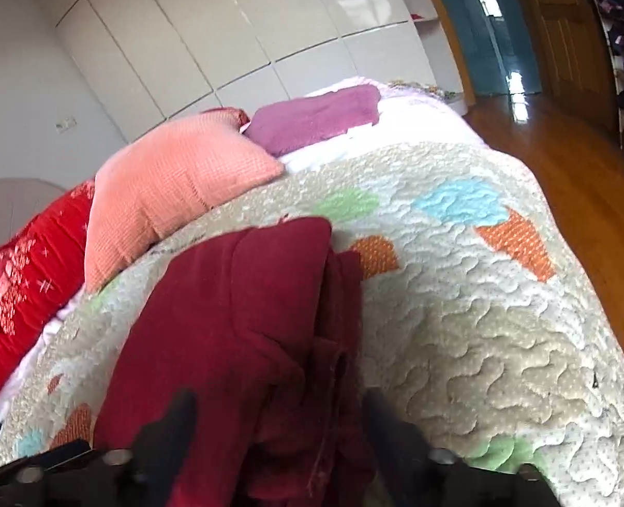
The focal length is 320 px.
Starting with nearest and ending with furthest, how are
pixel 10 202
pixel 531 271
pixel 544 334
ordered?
pixel 544 334, pixel 531 271, pixel 10 202

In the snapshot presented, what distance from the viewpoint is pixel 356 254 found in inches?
10.83

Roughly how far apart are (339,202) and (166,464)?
34.0cm

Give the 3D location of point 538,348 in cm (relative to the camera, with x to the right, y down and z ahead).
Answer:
(13.8, 4.7, 15.1)

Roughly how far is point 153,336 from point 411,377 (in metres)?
0.182

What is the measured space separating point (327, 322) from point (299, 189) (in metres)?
0.305

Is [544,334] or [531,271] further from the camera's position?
[531,271]

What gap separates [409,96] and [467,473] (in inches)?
31.19

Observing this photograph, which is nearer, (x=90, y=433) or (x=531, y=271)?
(x=531, y=271)

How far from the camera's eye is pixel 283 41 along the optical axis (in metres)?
1.570

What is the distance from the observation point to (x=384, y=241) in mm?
282

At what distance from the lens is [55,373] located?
361 millimetres

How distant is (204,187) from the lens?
498mm

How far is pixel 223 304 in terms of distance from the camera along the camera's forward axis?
0.653 feet

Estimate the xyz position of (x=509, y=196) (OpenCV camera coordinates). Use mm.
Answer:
(206, -68, 288)

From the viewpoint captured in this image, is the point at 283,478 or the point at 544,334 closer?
the point at 283,478

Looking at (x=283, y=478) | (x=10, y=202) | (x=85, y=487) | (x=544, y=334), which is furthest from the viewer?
(x=10, y=202)

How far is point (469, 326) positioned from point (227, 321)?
15.1 centimetres

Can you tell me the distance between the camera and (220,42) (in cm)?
159.0

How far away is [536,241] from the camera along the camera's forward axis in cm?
22.7

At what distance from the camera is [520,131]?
1.703 meters

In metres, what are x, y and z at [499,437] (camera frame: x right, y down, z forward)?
(0.099, 0.086, 0.122)

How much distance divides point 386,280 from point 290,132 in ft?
1.715
